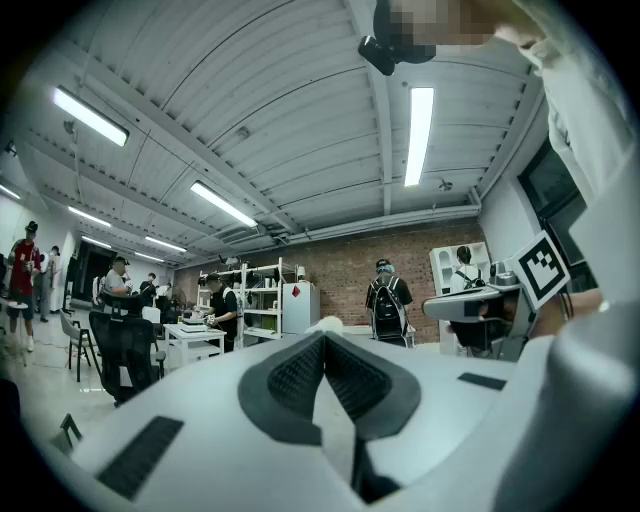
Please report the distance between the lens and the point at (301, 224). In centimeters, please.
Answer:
335.8 cm.
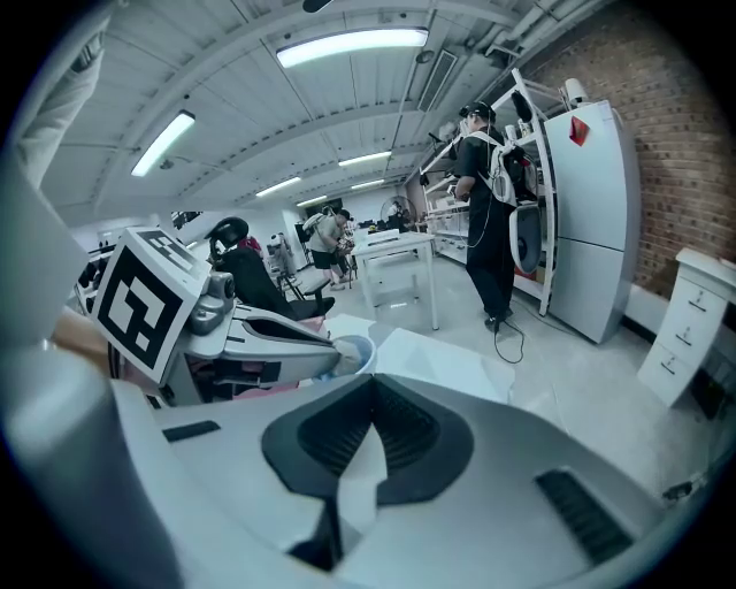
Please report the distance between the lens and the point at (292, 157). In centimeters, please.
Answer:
298.8 cm.
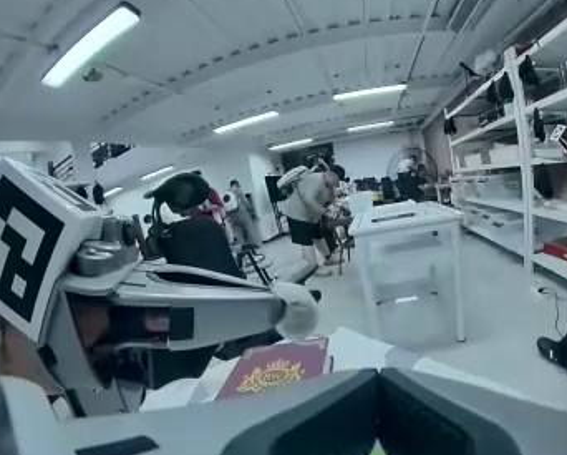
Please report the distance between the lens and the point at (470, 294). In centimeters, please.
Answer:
151.8 cm.
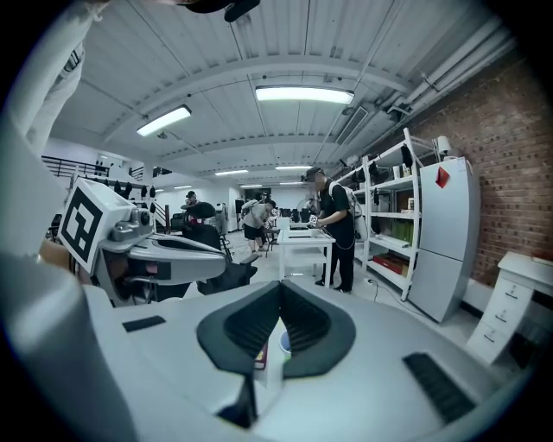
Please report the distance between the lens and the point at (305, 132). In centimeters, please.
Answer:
267.0 cm.
